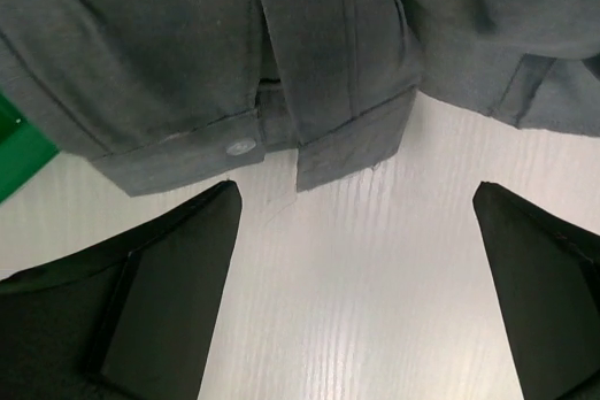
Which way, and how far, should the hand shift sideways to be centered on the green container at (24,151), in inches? 4.9 inches to the left.
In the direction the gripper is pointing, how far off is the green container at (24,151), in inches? 0.8 inches.
